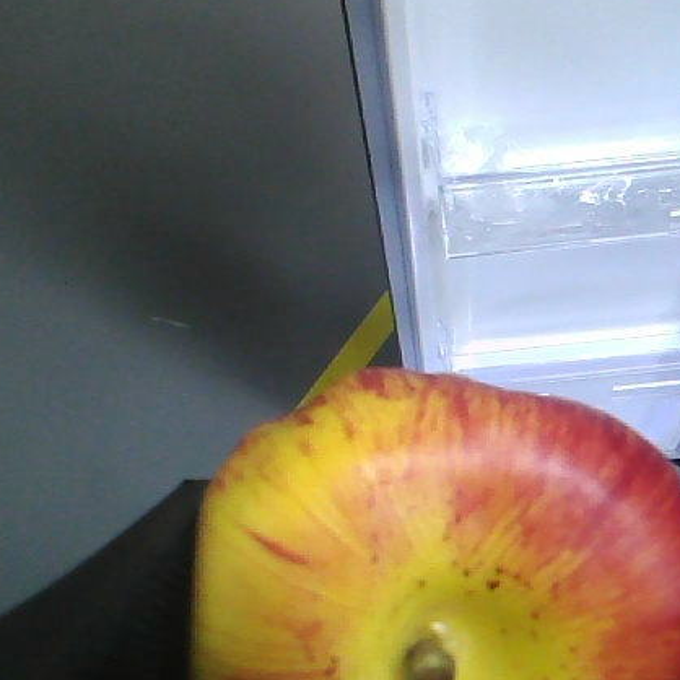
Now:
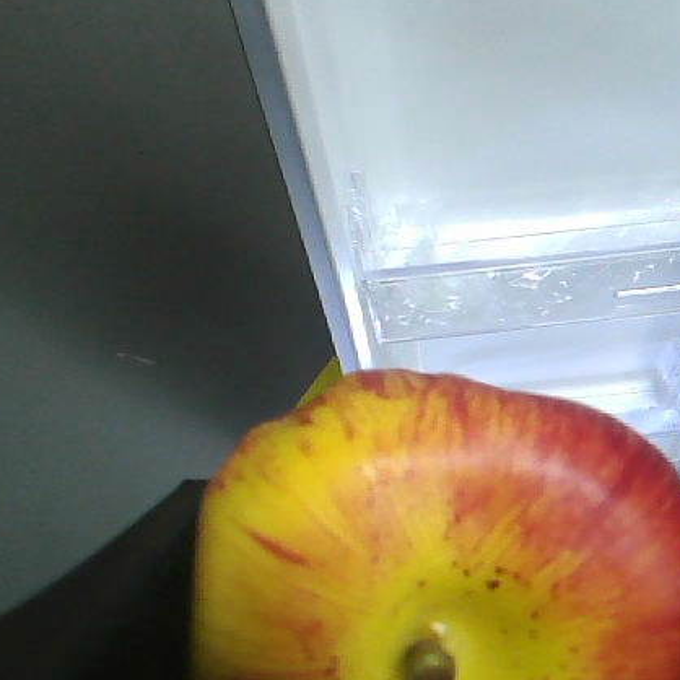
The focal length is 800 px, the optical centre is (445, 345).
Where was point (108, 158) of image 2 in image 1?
[139, 132]
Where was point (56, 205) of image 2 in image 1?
[89, 177]
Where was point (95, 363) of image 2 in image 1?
[130, 327]
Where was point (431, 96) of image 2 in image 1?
[505, 15]
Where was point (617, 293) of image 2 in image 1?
[670, 213]
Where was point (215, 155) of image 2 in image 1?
[243, 130]
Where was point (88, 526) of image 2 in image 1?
[127, 481]
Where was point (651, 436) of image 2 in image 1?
out of view
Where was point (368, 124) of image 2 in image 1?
[445, 42]
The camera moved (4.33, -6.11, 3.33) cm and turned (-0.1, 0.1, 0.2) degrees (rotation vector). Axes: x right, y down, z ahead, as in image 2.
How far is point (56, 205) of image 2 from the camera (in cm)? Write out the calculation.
Match in image 1: (89, 177)
Lens distortion: small
Without the rotation = (89, 177) rotated by (0.1, -0.1, -0.2) degrees = (87, 177)
Parallax in x = 87 - 56 = 31 px
Pixels from centre = 87 - 445 = -358 px
Depth = (focal length · move right - pixels from centre · move ahead) / parallax = (800 · 4.33 - (-358) · 3.33) / 31 = (3464 - (-1192.14)) / 31 = 4656.14 / 31 = 150.2 cm
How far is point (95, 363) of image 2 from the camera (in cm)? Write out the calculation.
Match in image 1: (130, 327)
Lens distortion: small
Without the rotation = (130, 327) rotated by (0.1, -0.1, -0.2) degrees = (128, 327)
Parallax in y = 327 - 363 = -36 px
Pixels from centre = 327 - 345 = -18 px
Depth = (focal length · move down - pixels from centre · move ahead) / parallax = (800 · (-6.11) - (-18) · 3.33) / (-36) = (-4888 - (-59.94)) / (-36) = -4828.06 / (-36) = 134.1 cm
